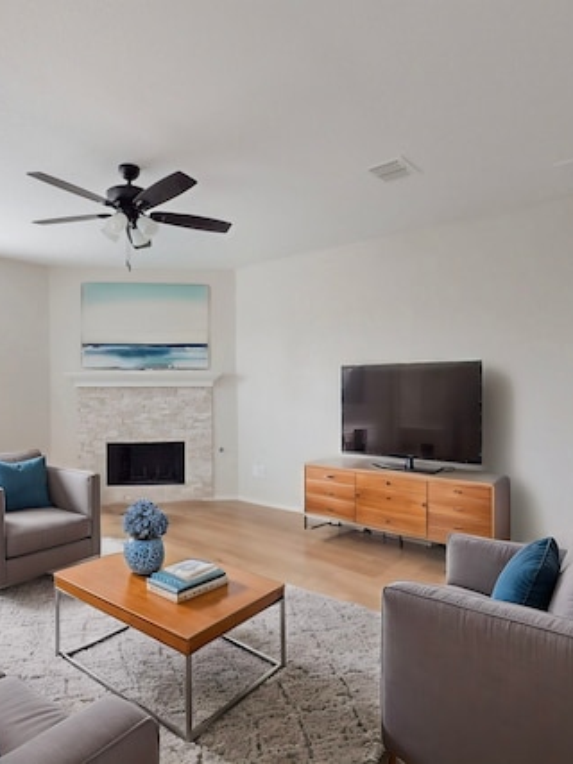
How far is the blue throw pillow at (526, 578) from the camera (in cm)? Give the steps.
Edge pixels: (548, 537), (525, 607)
Actual span ≈ 25.4 cm
Apparent span = √((548 - 525)² + (607 - 537)²) = 74 px
Focal length ≈ 530 px
Depth = focal length · actual span / apparent span = 530 · 25.4 / 74 = 181.9 cm
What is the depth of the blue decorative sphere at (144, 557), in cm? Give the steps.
Edge pixels: (123, 557), (165, 557)
Actual span ≈ 20.4 cm
Apparent span = 165 - 123 = 42 px
Depth = focal length · actual span / apparent span = 530 · 20.4 / 42 = 257.4 cm
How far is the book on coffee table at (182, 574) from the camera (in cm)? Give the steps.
Edge pixels: (149, 585), (212, 563)
Actual span ≈ 30.8 cm
Apparent span = √((212 - 149)² + (585 - 563)²) = 67 px
Depth = focal length · actual span / apparent span = 530 · 30.8 / 67 = 243.6 cm
